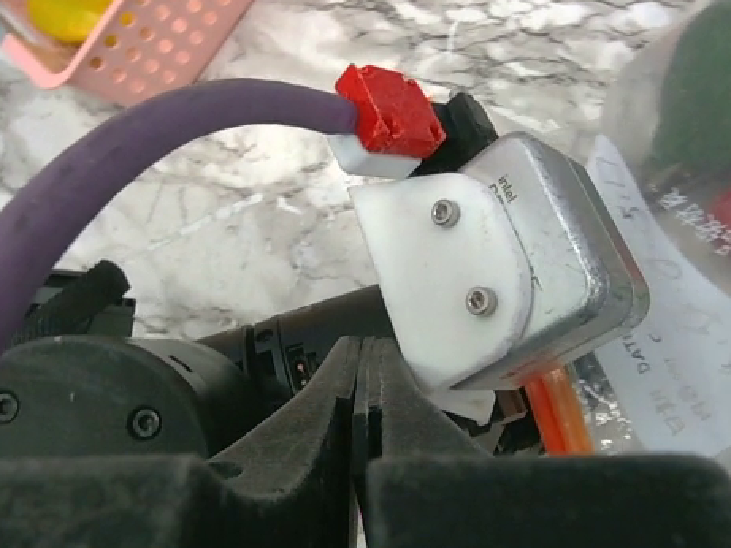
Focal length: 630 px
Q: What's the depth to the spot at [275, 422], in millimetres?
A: It's about 93 mm away.
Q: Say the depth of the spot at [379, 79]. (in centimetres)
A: 12.5 cm, roughly.
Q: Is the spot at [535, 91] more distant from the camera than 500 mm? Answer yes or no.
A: No.
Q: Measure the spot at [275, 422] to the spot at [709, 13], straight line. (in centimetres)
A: roughly 25.2 cm
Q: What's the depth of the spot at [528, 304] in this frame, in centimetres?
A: It's about 11.7 cm away.
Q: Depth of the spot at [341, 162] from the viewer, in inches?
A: About 5.0 in.
